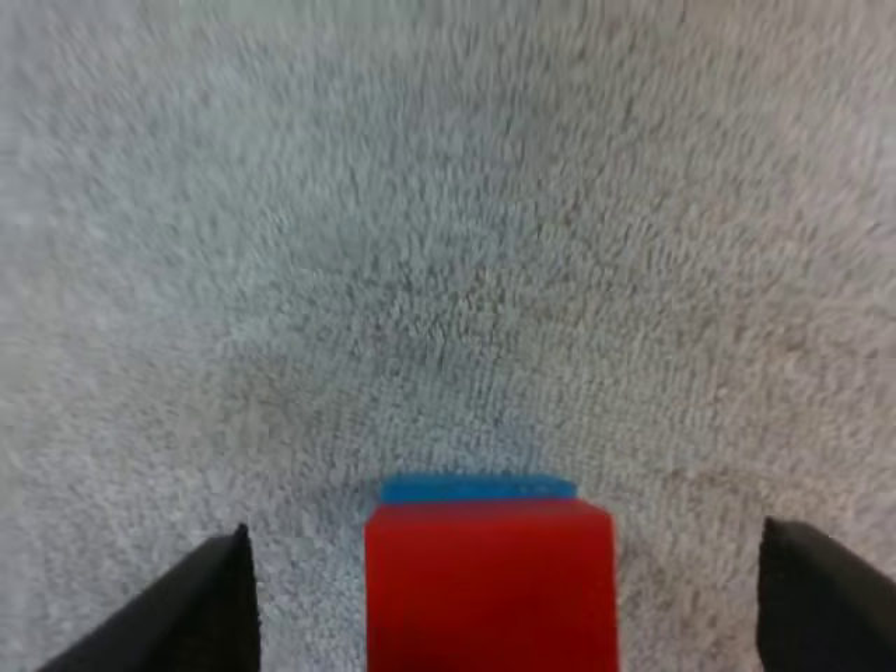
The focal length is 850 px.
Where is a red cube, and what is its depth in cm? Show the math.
Position in the image: (490, 590)
Endpoints: (367, 585), (613, 585)
Apparent size = 613 − 367 = 246 px
True size ≈ 3.9 cm
Distance = focal length × true size / apparent size = 850 × 3.9 / 246 = 13.5 cm
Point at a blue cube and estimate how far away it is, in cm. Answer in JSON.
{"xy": [476, 487], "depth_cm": 17.7}
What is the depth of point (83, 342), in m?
0.210
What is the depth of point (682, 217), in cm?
21.8
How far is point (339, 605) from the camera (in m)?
0.209
